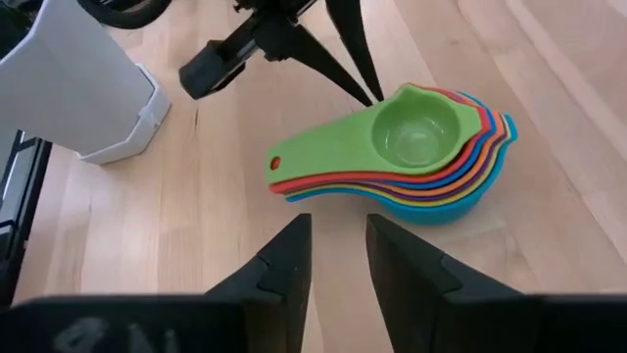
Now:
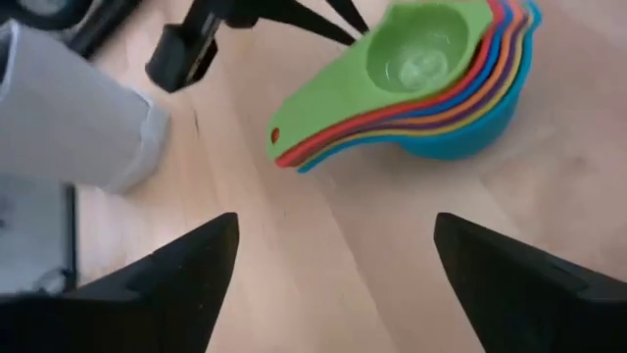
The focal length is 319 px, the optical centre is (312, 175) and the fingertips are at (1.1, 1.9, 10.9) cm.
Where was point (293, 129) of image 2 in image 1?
[294, 164]
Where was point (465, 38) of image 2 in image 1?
[456, 136]
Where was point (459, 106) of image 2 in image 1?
[437, 190]
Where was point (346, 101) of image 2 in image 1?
[346, 155]
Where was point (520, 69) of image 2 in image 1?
[491, 174]
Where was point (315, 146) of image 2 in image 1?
[310, 184]
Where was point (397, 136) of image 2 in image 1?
[382, 197]
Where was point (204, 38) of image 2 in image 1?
[238, 59]
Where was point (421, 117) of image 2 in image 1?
[404, 188]
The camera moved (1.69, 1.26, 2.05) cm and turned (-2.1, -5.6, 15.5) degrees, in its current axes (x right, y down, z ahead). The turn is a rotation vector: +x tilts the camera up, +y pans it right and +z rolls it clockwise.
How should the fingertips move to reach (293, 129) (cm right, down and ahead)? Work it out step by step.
Same point in image 1: (294, 164)
Lens distortion: small
Corrected for the turn = (294, 164) rotated by (2.1, 5.6, -15.5) degrees = (321, 153)
Parallax in x = 321 - 293 = 28 px
Pixels from centre = 321 - 312 = 9 px
Depth = (focal length * move right - pixels from centre * move ahead) / parallax = (319 * 1.69 - 9 * 2.05) / 28 = (539.11 - 18.45) / 28 = 520.66 / 28 = 18.6 cm
Right of the camera = (x - centre x) * depth / focal length = (293 - 312) * 18.6 / 319 = -1.1 cm
Down from the camera = (y - centre y) * depth / focal length = (129 - 175) * 18.6 / 319 = -2.7 cm
Offset = (right, down, depth) - fingertips = (-1.1, -2.7, 18.6) - (1.1, 1.9, 10.9) = (-2.2, -4.6, 7.7) cm
Between the fingers? no
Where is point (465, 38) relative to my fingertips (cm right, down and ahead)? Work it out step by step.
Same point in image 1: (456, 136)
Lens distortion: small
Corrected for the turn = (456, 136) rotated by (2.1, 5.6, -15.5) degrees = (478, 78)
Parallax in y = 78 - 38 = 40 px
Pixels from centre = 78 - 175 = -97 px
Depth = (focal length * move down - pixels from centre * move ahead) / parallax = (319 * 1.26 - (-97) * 2.05) / 40 = (401.94 - (-198.85)) / 40 = 600.79 / 40 = 15.0 cm
Right of the camera = (x - centre x) * depth / focal length = (465 - 312) * 15.0 / 319 = 7.2 cm
Down from the camera = (y - centre y) * depth / focal length = (38 - 175) * 15.0 / 319 = -6.4 cm
Offset = (right, down, depth) - fingertips = (7.2, -6.4, 15.0) - (1.1, 1.9, 10.9) = (6.1, -8.3, 4.1) cm
Between the fingers? no
